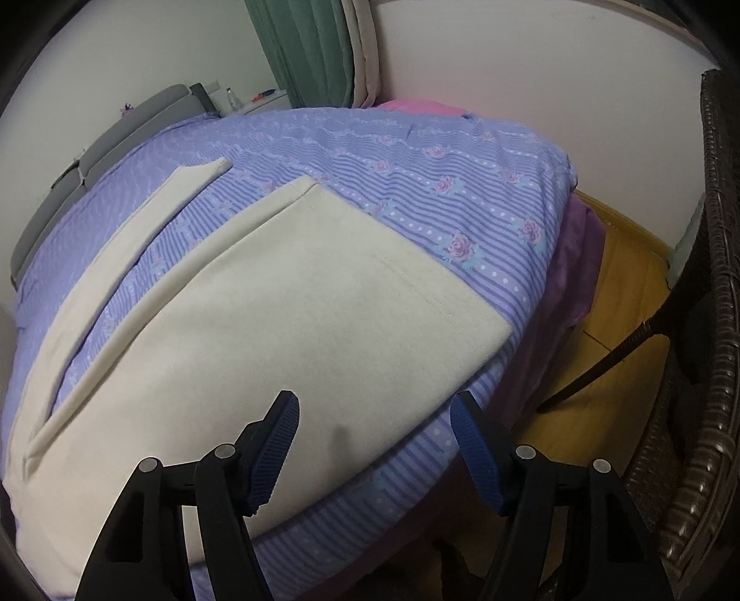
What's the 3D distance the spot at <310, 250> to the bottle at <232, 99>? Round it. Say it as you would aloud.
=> two hundred twenty-eight centimetres
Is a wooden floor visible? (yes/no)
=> yes
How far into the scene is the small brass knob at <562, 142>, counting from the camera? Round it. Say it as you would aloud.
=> not found
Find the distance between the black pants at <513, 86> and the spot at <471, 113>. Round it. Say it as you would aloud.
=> not in view
